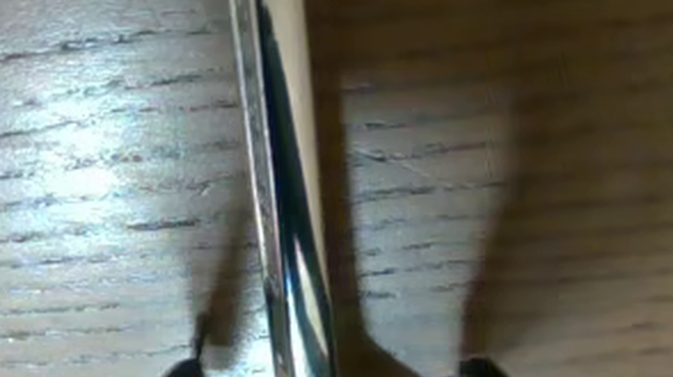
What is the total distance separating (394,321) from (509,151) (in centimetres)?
2.8

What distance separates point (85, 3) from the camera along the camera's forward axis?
76mm

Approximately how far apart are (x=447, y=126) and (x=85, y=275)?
0.050 metres

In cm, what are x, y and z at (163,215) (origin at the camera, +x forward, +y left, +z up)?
(9.1, 2.1, -0.3)

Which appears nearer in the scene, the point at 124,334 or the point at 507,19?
the point at 507,19

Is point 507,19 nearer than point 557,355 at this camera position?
Yes

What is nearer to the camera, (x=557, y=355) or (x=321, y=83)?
(x=321, y=83)

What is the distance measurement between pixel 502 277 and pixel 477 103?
24 mm

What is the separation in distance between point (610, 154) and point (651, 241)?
14 millimetres

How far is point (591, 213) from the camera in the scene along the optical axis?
0.088 meters

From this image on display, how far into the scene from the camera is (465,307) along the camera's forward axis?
0.316 ft

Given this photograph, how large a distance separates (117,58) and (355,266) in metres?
0.038

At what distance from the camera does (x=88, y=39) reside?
0.258 feet

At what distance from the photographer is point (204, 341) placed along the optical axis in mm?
102

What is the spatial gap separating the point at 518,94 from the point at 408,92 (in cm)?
1.2

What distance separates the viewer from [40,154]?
0.087 m

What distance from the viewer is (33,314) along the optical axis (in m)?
0.100

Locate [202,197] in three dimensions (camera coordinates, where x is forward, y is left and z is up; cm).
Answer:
(8.9, 1.6, -0.1)

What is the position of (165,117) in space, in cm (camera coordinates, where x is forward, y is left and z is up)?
(8.3, 1.9, 0.8)

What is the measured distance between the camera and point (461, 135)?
0.083m

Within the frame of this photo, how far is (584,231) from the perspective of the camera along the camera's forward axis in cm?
8.9
